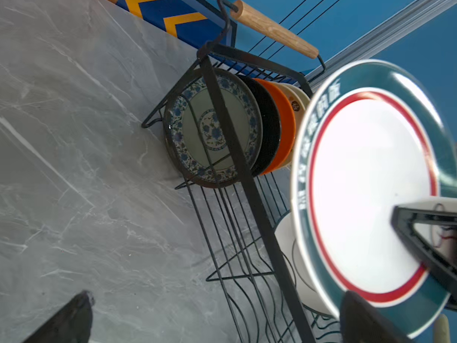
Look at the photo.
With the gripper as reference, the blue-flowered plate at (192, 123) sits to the left.
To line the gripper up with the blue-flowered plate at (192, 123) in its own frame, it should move 3.1 centimeters to the left and 2.6 centimeters down.
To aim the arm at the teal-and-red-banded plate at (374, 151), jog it 12.6 centimeters to the right and 0.7 centimeters up.
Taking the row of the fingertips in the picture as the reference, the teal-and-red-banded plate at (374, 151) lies above it.
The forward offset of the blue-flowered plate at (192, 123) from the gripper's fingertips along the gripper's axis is 28.7 centimeters.
